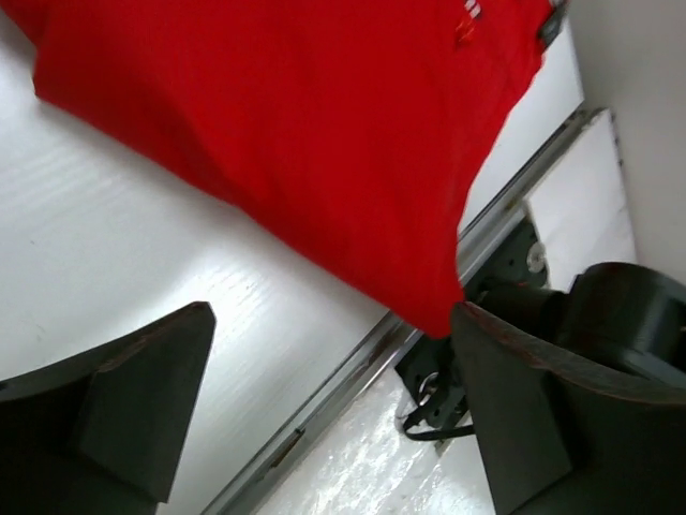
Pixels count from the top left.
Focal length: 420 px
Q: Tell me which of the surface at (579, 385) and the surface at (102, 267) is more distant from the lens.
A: the surface at (102, 267)
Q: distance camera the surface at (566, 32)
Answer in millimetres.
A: about 404 mm
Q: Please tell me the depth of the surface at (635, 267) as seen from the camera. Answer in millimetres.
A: about 251 mm
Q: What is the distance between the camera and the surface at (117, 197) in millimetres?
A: about 183 mm
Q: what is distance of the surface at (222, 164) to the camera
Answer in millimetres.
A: about 172 mm
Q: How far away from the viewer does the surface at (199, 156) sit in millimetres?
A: about 169 mm
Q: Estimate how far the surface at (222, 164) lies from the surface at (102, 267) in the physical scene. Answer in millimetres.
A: about 71 mm
